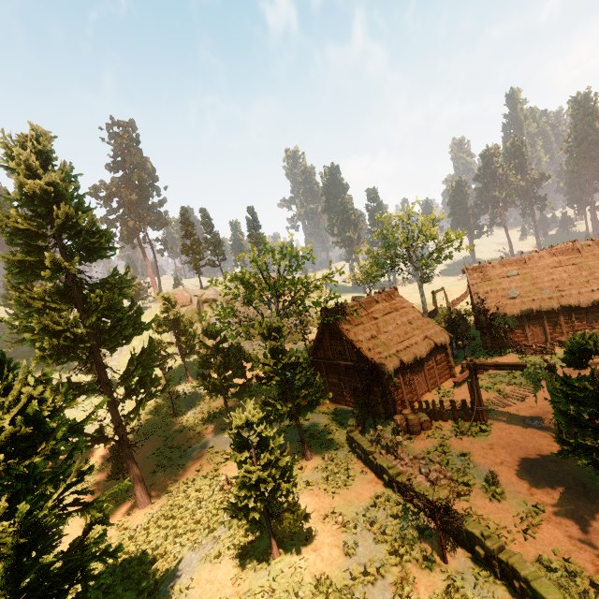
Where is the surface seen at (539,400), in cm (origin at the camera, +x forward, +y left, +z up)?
(1841, -1475, -618)

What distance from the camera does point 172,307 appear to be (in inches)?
1443

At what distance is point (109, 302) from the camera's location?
17.6 m

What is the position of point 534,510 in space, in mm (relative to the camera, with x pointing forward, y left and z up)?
(11242, -8836, -7922)

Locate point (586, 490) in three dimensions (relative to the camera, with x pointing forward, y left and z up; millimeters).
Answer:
(11305, -10828, -7224)

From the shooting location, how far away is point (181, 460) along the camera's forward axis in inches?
912

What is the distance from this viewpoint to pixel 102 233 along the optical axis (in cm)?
1880

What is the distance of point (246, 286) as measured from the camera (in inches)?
922

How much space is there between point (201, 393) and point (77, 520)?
15.9m

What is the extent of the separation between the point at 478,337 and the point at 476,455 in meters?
21.7

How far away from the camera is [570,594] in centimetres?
851

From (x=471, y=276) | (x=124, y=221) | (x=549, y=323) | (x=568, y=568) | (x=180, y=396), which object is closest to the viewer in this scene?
(x=568, y=568)

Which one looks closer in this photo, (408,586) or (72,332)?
(408,586)

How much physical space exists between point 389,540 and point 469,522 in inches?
118

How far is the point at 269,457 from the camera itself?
11.1 metres

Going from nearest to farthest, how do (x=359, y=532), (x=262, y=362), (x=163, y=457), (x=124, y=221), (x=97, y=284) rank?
(x=359, y=532) → (x=262, y=362) → (x=97, y=284) → (x=163, y=457) → (x=124, y=221)

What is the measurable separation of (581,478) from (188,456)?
2337cm

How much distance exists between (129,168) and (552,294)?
3061 inches

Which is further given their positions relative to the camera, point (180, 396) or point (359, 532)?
point (180, 396)

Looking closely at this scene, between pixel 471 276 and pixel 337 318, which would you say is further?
pixel 471 276

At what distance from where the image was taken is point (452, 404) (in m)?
17.8

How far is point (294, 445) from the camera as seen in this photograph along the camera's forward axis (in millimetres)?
19828

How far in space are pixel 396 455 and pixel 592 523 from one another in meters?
7.31
